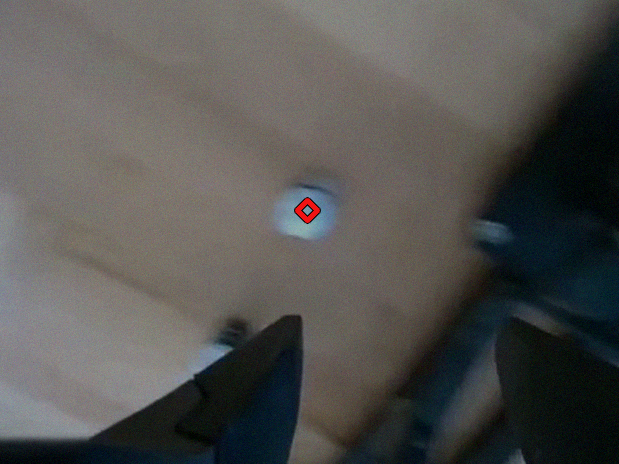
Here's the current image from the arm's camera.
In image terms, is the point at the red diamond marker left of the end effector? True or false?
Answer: true
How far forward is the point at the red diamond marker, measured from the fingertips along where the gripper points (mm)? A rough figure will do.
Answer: 95
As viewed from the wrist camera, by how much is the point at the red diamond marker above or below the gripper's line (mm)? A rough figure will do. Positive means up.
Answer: 2
